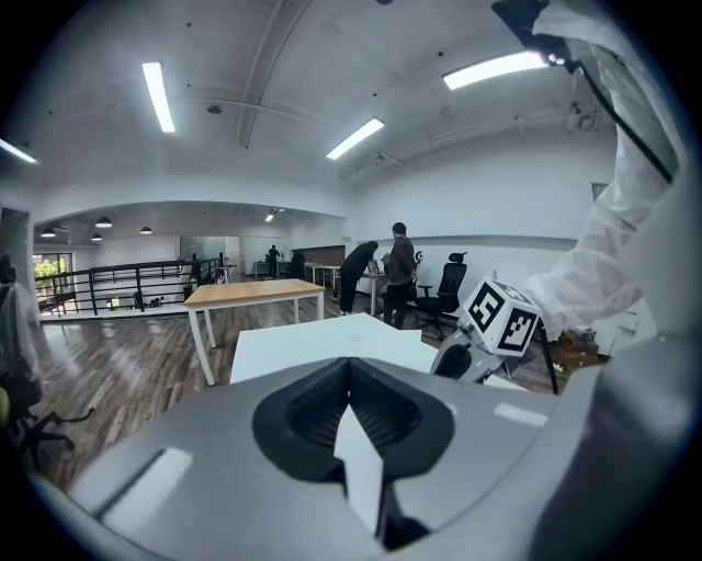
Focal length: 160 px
**I'm trying to figure out if the surface at (316, 128) or the surface at (388, 237) is closer to the camera. Which?**
surface at (316, 128)

**Is the surface at (419, 202) or the surface at (200, 287) the nearer one?**
surface at (200, 287)

**delta depth the surface at (333, 145) vs the surface at (234, 344) in feet? Just the number.**
3.2

**Tell me how far into the scene the surface at (241, 371) sits, measured from the camera. Report lengths in feet. Just the number.**
1.2

**How far is the surface at (200, 287) located from the surface at (333, 145) in feet? Just the number.**
10.1

